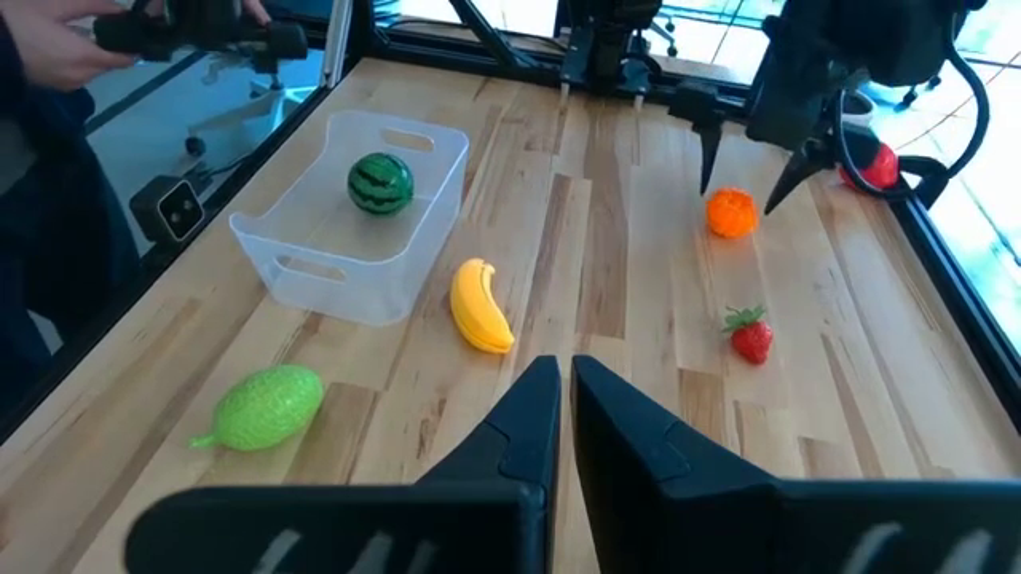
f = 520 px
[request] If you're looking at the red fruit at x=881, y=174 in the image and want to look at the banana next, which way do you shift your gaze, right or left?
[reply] Left
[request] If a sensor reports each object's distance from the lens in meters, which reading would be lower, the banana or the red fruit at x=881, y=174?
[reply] The banana
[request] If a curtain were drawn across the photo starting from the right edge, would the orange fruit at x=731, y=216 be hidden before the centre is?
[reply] Yes
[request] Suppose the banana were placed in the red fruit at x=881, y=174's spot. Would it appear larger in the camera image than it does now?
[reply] No
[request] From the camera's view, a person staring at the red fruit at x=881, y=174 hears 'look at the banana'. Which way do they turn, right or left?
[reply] Left
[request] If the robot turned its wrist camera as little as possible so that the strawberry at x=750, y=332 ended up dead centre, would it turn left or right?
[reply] Right
